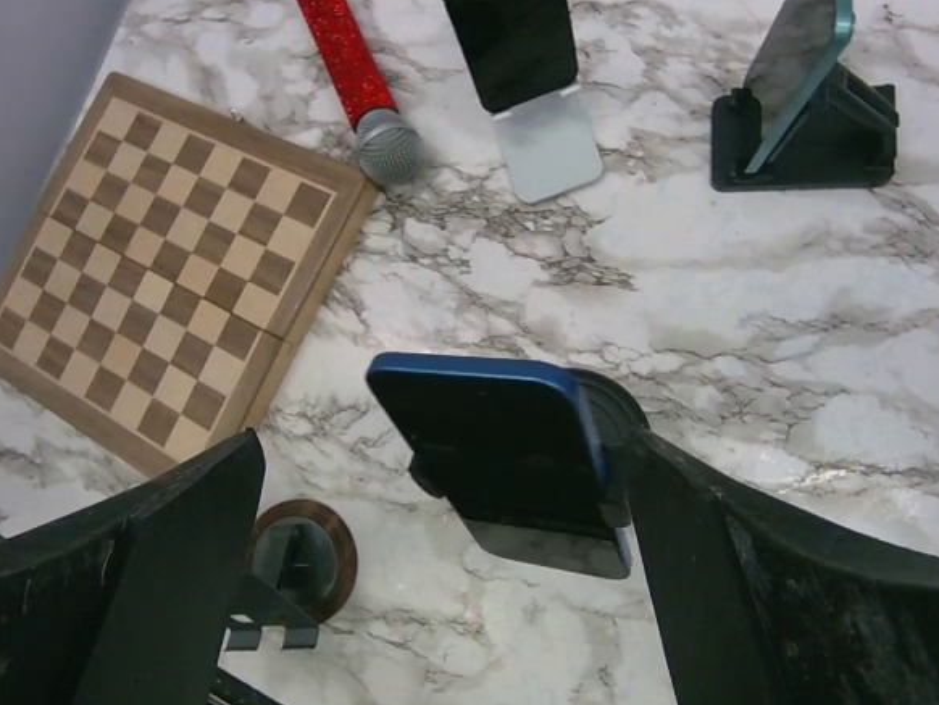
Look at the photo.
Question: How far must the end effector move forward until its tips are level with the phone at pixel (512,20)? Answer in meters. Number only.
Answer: 0.333

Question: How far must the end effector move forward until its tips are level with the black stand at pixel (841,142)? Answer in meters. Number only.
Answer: 0.302

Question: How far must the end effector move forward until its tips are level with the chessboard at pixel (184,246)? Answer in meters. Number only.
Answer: 0.329

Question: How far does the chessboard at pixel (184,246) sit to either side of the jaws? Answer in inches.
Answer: 8.8 to the left

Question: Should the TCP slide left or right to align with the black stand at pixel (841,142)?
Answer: right

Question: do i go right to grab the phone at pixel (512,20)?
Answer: yes

